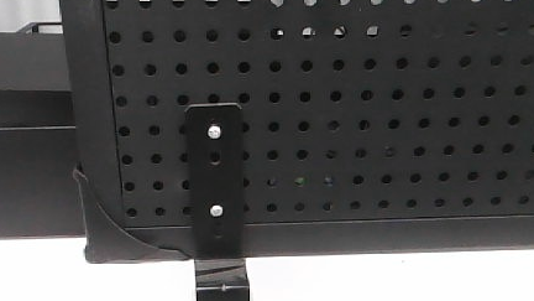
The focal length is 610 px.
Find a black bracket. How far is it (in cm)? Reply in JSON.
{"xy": [215, 149], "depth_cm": 32.7}
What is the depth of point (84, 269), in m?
0.359
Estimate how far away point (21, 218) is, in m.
0.384
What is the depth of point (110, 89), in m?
0.315
